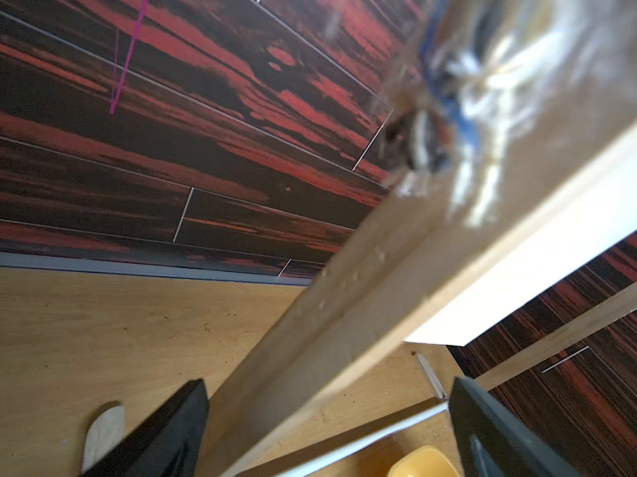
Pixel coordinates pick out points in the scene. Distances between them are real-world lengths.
Q1. I'm wondering how far the point at <108, 170> is from the point at <504, 419>. Reply in plain English.
A1. The real-world distance between the point at <504, 419> and the point at <108, 170> is approximately 403 mm.

Q2. does the camera sit more than 200 mm from the point at <108, 30>
Answer yes or no.
A2. yes

Q3. Please tell me the depth of the point at <167, 91> as seen from the camera. Reply in plain English.
A3. The depth of the point at <167, 91> is 285 mm.

Q4. Which has more distance from the camera: the point at <32, 431> or the point at <108, 170>? Reply in plain English.
A4. Of the two, the point at <108, 170> and the point at <32, 431>, the farther is the point at <108, 170>.

Q5. I want to know how far the point at <504, 419> is from the camera. Reply in plain English.
A5. Seen from the camera, the point at <504, 419> lies at a depth of 69 mm.

Q6. How far does the point at <363, 410> lie from the point of view of this shot? Reply in plain English.
A6. In camera coordinates, the point at <363, 410> has a depth of 456 mm.

Q7. What's the camera's distance to the point at <329, 24>? Reply in plain English.
A7. From where the picture was taken, the point at <329, 24> is about 294 mm away.

